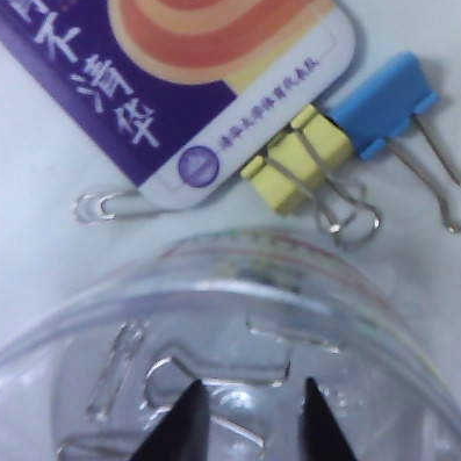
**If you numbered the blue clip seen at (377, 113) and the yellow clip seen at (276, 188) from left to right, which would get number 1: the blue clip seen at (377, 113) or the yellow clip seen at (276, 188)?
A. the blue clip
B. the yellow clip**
B

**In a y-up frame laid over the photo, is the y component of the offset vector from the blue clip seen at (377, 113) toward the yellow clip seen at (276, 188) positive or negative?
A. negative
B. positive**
A

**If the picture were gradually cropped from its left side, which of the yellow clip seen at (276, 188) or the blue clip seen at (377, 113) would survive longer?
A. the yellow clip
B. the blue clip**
B

